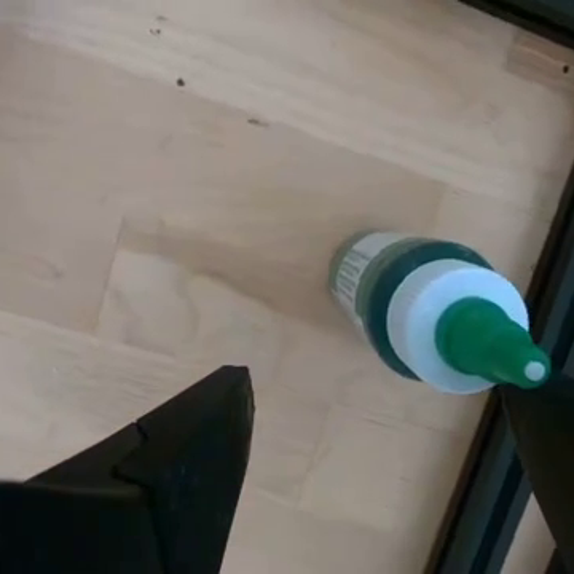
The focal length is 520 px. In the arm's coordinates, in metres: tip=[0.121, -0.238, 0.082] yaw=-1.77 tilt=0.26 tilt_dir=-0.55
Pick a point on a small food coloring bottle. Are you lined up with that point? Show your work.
Small food coloring bottle: pixel (432, 311)
Going straight down, the gripper lands at: (366, 355)
Error right in the image ≈ 0.011 m
Error up in the image ≈ 0.013 m
Image right, in the arm's axes = (cos(yaw), sin(yaw)) = (cos(-1.77), sin(-1.77)) = (-0.198, -0.980)
Image up, in the arm's axes = (-sin(yaw), cos(yaw)) = (0.980, -0.198)
Move = error right × image right + error up × image up = 0.011 × (-0.198, -0.980) + 0.013 × (0.980, -0.198) = (0.011, -0.013) m
Target = tip + move = (0.121, -0.238) + (0.011, -0.013) = (0.132, -0.251) m
Length of the move = √(0.011² + (-0.013)²) = 0.017 m
Lined up (within 0.02 m)? 0.017 < 0.02, so yes
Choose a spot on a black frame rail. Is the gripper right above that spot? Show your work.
Black frame rail: pixel (568, 303)
Going straight down, the gripper lands at: (366, 355)
Error right in the image ≈ 0.085 m
Error up in the image ≈ 0.004 m
Image right, in the arm's axes = (cos(yaw), sin(yaw)) = (cos(-1.77), sin(-1.77)) = (-0.198, -0.980)
Image up, in the arm's axes = (-sin(yaw), cos(yaw)) = (0.980, -0.198)
Move = error right × image right + error up × image up = 0.085 × (-0.198, -0.980) + 0.004 × (0.980, -0.198) = (-0.013, -0.084) m
Target = tip + move = (0.121, -0.238) + (-0.013, -0.084) = (0.108, -0.322) m
Length of the move = √((-0.013)² + (-0.084)²) = 0.085 m
Lined up (within 0.02 m)? 0.085 ≥ 0.02, so no
